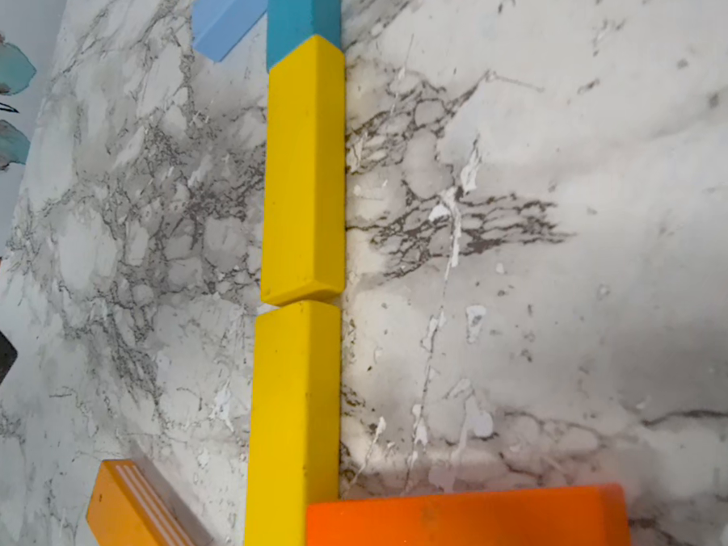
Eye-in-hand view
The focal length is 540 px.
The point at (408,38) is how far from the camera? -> The depth is 7.6 in.
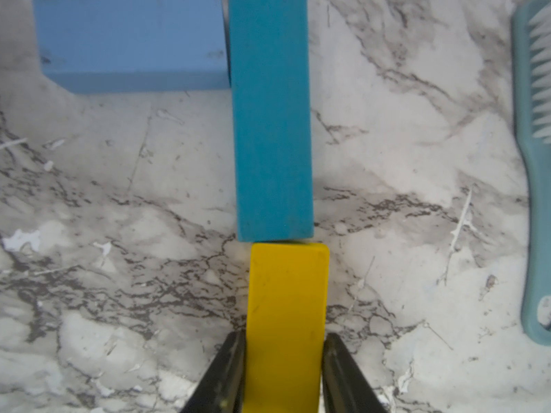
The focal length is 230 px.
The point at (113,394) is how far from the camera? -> The depth is 3.8 in.
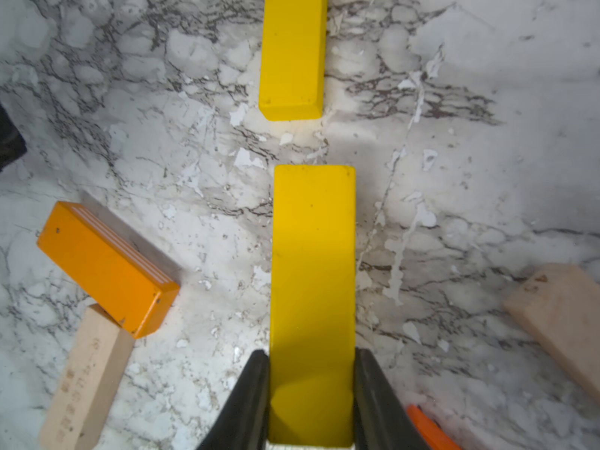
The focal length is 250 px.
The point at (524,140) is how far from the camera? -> The depth is 4.2 in.
